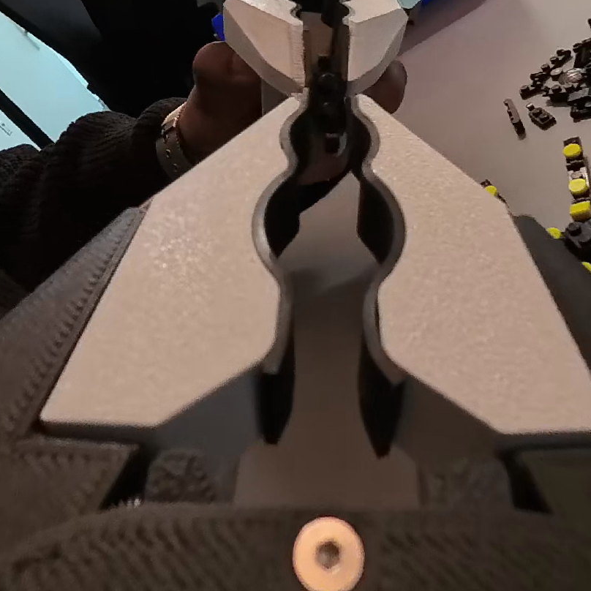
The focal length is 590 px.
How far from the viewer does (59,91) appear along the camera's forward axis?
480.0 centimetres

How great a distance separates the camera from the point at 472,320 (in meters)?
0.078

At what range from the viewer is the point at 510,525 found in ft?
0.188

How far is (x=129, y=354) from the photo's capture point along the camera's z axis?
7.7cm

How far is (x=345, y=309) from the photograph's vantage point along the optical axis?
31.3cm

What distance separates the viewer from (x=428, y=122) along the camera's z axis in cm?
38.1
